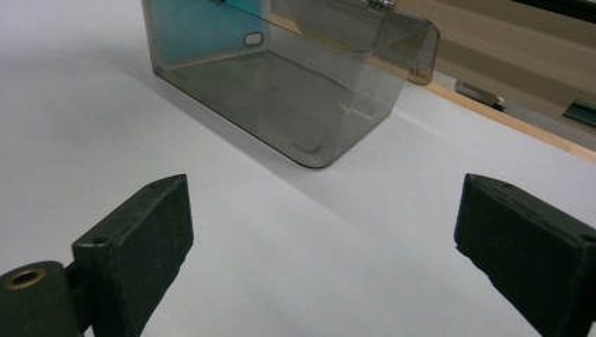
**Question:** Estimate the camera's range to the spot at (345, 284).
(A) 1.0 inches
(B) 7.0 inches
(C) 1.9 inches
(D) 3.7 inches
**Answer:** B

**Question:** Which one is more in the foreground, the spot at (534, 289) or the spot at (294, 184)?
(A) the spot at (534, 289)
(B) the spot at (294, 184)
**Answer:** A

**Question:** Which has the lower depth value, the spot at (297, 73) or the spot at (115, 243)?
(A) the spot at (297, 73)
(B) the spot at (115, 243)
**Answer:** B

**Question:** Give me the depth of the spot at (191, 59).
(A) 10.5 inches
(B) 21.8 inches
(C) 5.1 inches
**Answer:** A

